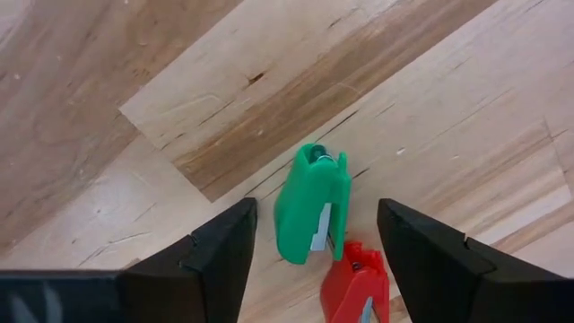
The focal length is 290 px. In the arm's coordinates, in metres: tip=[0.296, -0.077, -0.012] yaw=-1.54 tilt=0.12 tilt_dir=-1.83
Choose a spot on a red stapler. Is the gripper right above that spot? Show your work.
Red stapler: pixel (355, 283)
Spot straight below the gripper: (315, 214)
Offset right in the picture: about 0.010 m
Offset up in the picture: about -0.016 m
Picture right, in the arm's axes = (cos(yaw), sin(yaw)) = (cos(-1.54), sin(-1.54)) = (0.031, -1.000)
Picture up, in the arm's axes = (-sin(yaw), cos(yaw)) = (1.000, 0.031)
Move = offset right * picture right + offset up * picture up = 0.010 * (0.031, -1.000) + (-0.016) * (1.000, 0.031) = (-0.016, -0.010) m
Target = tip + move = (0.296, -0.077) + (-0.016, -0.010) = (0.280, -0.087) m
Length of the move = sqrt((-0.016)^2 + (-0.010)^2) = 0.019 m
Lined up (within 0.02 m)? 0.019 < 0.02, so yes
